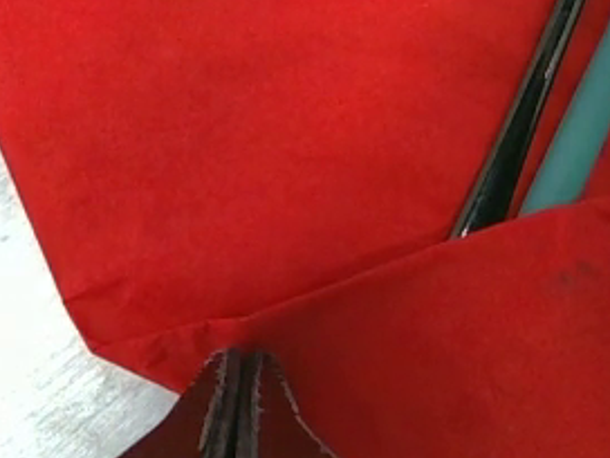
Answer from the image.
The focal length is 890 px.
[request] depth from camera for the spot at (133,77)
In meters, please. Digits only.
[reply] 0.15
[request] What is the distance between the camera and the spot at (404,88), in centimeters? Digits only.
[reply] 16
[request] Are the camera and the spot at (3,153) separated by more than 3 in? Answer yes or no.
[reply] Yes.
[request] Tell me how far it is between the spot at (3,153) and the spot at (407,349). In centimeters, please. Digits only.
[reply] 8
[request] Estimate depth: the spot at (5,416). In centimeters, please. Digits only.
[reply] 15
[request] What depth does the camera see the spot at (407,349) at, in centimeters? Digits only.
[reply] 15
